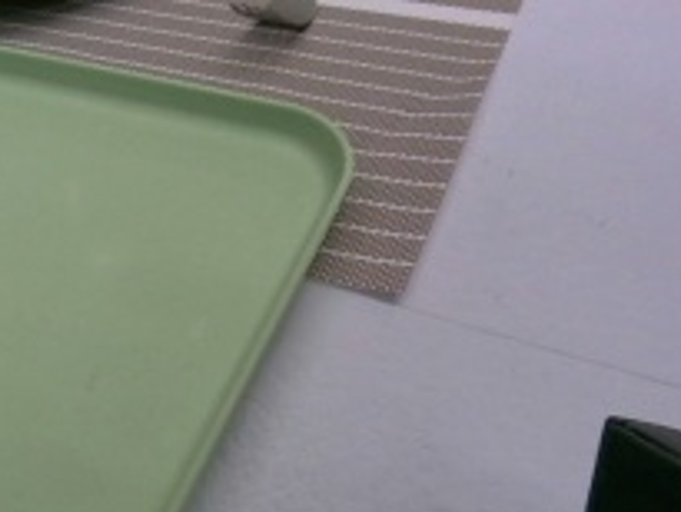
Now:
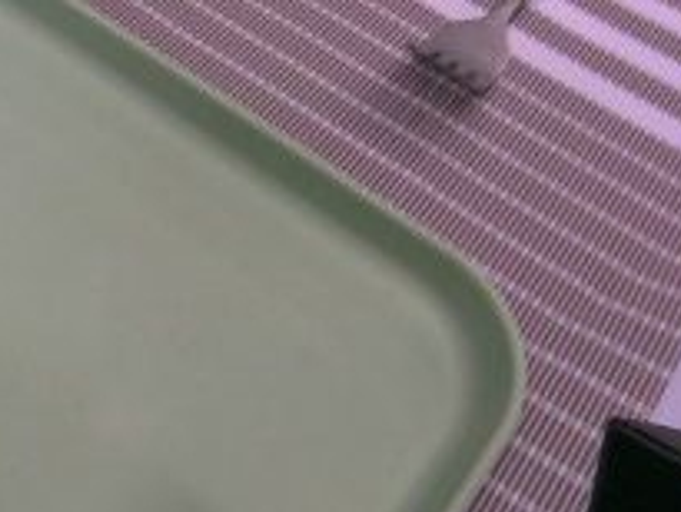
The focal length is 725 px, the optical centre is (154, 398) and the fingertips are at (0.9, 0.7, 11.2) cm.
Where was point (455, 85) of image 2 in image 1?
[284, 30]
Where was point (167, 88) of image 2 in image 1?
[92, 81]
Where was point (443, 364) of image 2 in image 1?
[305, 175]
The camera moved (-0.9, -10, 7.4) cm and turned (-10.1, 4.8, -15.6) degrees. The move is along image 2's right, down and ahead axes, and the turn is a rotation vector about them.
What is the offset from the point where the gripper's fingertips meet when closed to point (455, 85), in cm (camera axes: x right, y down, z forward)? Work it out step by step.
Same point in image 1: (284, 30)
Lens distortion: small
Without the rotation = (284, 30) rotated by (10.1, -4.8, 15.6) degrees = (354, -91)
Disparity in y = -91 - 85 = -176 px
Pixels from centre = -91 - 398 = -489 px
Depth = (focal length * move down - pixels from centre * move ahead) / disparity = (725 * (-10) - (-489) * 7.4) / (-176) = (-7250 - (-3618.6)) / (-176) = -3631.4 / (-176) = 20.6 cm
Right of the camera = (x - centre x) * depth / focal length = (455 - 154) * 20.6 / 725 = 8.6 cm
Down from the camera = (y - centre y) * depth / focal length = (85 - 398) * 20.6 / 725 = -8.9 cm
From the fingertips = (right, down, depth) - fingertips = (8.6, -8.9, 20.6) - (0.9, 0.7, 11.2) = (7.7, -9.6, 9.4) cm
Is that point where the fingertips would close? no
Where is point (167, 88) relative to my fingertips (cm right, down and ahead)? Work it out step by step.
Same point in image 1: (92, 81)
Lens distortion: small
Without the rotation = (92, 81) rotated by (10.1, -4.8, 15.6) degrees = (138, -101)
Disparity in y = -101 - 88 = -189 px
Pixels from centre = -101 - 398 = -499 px
Depth = (focal length * move down - pixels from centre * move ahead) / disparity = (725 * (-10) - (-499) * 7.4) / (-189) = (-7250 - (-3692.6)) / (-189) = -3557.4 / (-189) = 18.8 cm
Right of the camera = (x - centre x) * depth / focal length = (167 - 154) * 18.8 / 725 = 0.3 cm
Down from the camera = (y - centre y) * depth / focal length = (88 - 398) * 18.8 / 725 = -8.0 cm
From the fingertips = (right, down, depth) - fingertips = (0.3, -8.0, 18.8) - (0.9, 0.7, 11.2) = (-0.6, -8.7, 7.6) cm
Is that point where the fingertips would close? no
